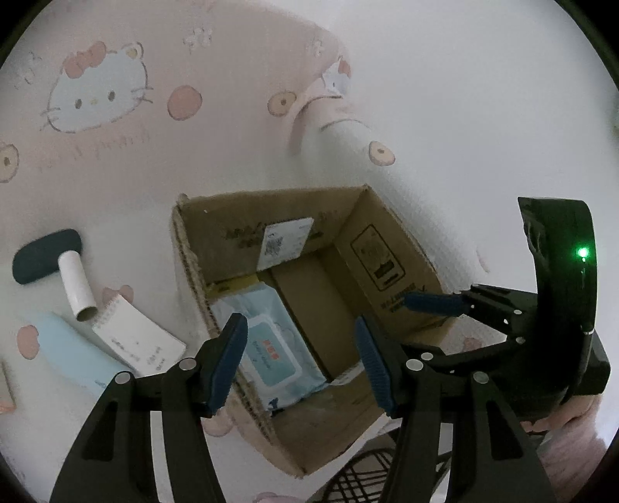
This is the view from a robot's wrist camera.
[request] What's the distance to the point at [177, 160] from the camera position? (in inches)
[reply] approx. 14.7 inches
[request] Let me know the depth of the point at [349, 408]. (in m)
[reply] approx. 0.188 meters
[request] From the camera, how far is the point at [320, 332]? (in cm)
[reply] approx. 38.9 centimeters
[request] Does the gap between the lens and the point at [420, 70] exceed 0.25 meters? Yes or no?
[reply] yes
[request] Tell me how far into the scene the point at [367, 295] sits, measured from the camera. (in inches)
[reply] approx. 15.5 inches
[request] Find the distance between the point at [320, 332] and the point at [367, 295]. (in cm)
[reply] approx. 10.2 centimeters
